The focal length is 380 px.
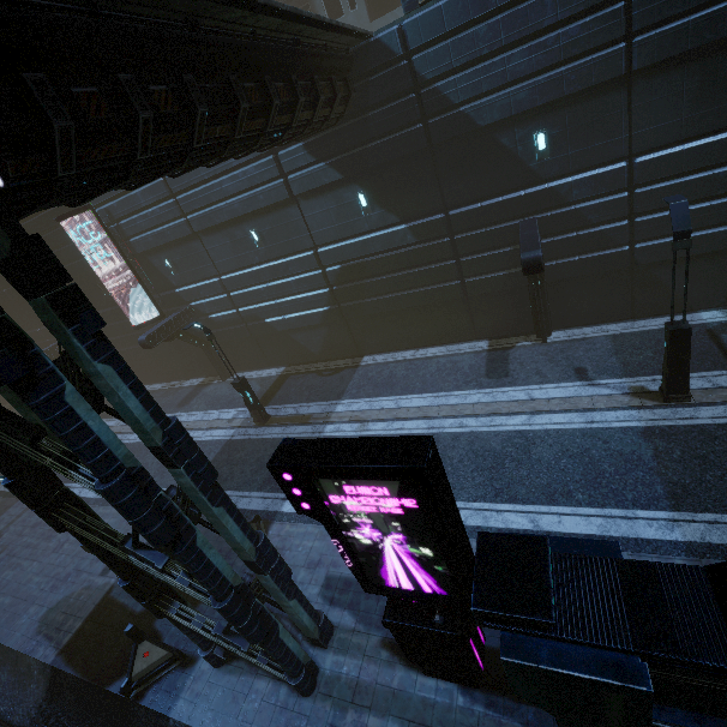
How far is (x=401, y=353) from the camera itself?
19.0 metres

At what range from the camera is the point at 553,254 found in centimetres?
1431

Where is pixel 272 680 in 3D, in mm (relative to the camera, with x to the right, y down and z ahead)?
(-2046, 7132, 8787)

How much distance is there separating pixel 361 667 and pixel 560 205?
48.7 feet

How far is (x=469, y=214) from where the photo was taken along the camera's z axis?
14.4 metres

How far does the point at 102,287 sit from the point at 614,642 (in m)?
27.7

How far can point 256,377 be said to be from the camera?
2252 centimetres

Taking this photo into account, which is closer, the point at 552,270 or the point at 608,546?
the point at 608,546

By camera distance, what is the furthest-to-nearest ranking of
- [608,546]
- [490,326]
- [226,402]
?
[226,402], [490,326], [608,546]

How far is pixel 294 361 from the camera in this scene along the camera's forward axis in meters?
22.0

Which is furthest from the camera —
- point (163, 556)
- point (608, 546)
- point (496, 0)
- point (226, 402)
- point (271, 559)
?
point (226, 402)

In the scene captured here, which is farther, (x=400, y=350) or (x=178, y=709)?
(x=400, y=350)

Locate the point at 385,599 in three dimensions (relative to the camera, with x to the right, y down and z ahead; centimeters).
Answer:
(53, 570, 941)

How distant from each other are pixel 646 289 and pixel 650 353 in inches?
107

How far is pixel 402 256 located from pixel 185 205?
34.9 feet

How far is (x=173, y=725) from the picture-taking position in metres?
8.96

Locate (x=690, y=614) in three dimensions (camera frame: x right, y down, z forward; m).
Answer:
(3.79, 2.91, 4.51)

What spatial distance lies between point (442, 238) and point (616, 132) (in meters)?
6.30

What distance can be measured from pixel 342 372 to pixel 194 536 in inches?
536

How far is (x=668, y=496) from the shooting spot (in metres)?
9.11

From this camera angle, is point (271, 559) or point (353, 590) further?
point (353, 590)

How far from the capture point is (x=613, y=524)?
355 inches

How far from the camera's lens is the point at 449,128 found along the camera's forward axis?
13001 millimetres
